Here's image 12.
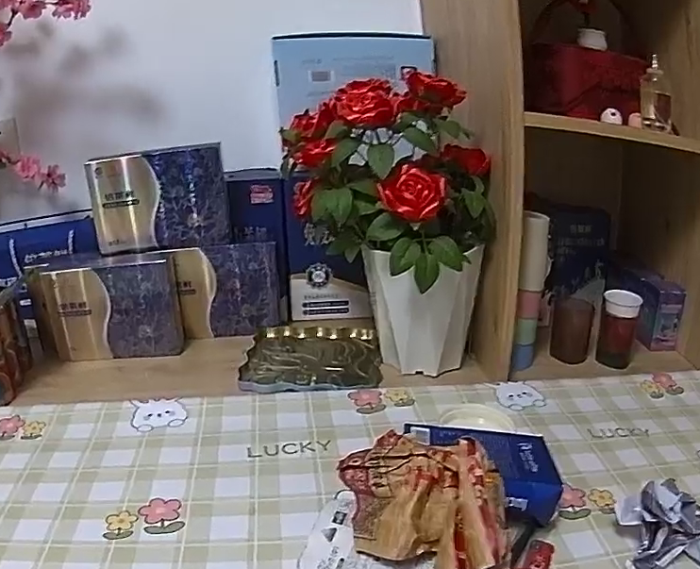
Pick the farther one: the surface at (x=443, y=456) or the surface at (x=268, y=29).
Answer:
The surface at (x=268, y=29) lies farther out.
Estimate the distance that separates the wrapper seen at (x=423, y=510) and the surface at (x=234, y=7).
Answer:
roughly 0.90 meters
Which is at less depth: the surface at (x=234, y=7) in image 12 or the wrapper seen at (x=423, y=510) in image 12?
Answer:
Closer: the wrapper seen at (x=423, y=510) in image 12
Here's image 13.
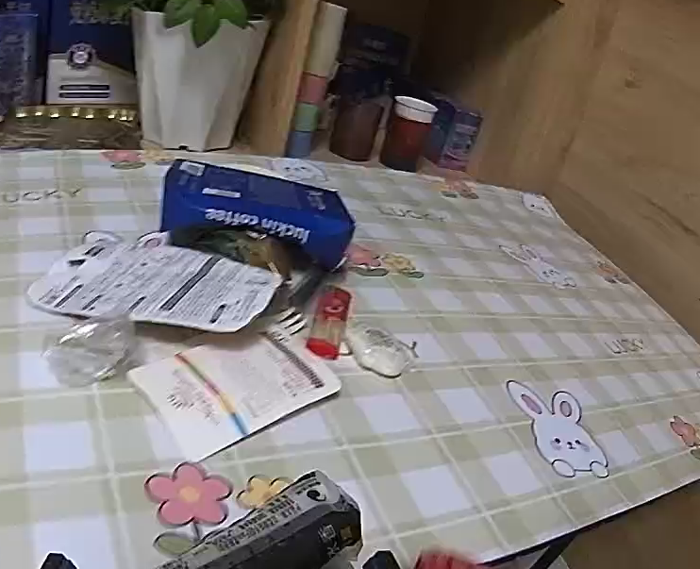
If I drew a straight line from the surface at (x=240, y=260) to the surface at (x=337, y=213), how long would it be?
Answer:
Just about 0.09 meters.
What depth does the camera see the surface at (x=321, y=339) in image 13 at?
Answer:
About 0.39 meters.
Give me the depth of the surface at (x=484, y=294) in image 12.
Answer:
0.86 meters, roughly.
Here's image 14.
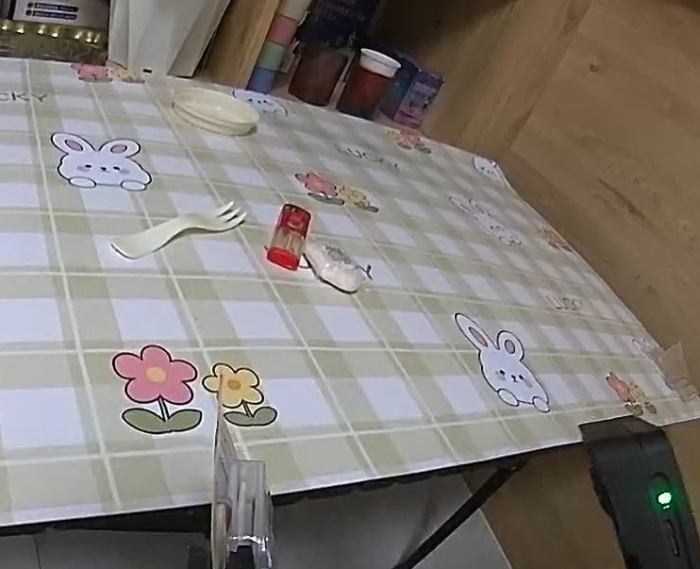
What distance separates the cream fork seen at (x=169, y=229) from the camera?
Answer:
That's 0.37 meters.
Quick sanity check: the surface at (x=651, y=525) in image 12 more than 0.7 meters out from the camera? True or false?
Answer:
False.
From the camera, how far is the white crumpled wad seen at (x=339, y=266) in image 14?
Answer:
Looks like 0.40 meters.
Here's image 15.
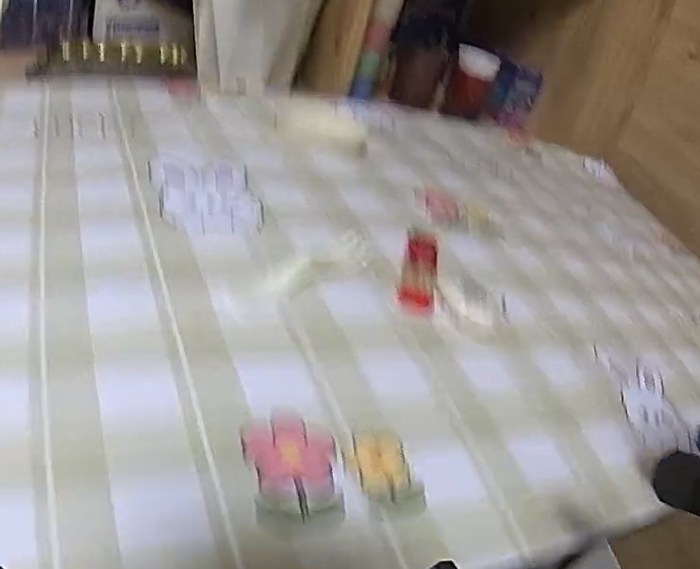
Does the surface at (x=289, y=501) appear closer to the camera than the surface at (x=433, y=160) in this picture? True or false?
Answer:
True.
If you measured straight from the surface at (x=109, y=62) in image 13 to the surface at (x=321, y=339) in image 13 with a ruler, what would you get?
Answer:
It comes to 0.69 meters.
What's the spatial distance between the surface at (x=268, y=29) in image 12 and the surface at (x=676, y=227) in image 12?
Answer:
It's about 0.80 meters.
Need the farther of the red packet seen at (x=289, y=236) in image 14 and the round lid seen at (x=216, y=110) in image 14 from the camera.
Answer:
The round lid lies farther out.
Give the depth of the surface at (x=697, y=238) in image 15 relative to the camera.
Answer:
The depth is 0.81 meters.
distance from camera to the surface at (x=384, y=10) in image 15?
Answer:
I'd say 0.71 meters.
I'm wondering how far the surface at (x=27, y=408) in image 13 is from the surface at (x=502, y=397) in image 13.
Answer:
Somewhere around 0.32 meters.
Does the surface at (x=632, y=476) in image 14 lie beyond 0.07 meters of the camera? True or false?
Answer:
True.
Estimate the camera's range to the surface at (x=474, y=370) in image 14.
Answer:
0.41 meters or so.
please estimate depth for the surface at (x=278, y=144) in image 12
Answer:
1.04 meters, roughly.
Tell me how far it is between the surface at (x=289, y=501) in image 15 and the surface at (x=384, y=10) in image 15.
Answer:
roughly 0.67 meters
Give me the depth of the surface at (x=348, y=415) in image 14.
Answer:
Depth: 0.31 meters.
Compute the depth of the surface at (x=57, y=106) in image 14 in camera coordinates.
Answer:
The depth is 0.46 meters.
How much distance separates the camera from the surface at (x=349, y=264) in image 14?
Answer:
Close to 0.41 meters.
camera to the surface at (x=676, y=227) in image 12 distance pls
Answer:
It's about 0.95 meters away.
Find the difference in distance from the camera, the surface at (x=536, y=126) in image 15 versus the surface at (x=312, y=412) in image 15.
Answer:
0.71 meters farther.
